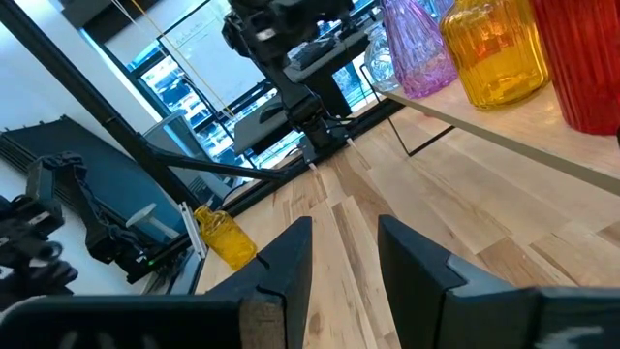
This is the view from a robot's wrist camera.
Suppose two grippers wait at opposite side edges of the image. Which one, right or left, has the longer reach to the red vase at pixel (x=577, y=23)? left
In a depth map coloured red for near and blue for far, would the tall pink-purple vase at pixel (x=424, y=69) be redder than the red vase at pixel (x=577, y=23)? no
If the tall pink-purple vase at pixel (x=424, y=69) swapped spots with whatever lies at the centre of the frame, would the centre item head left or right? right
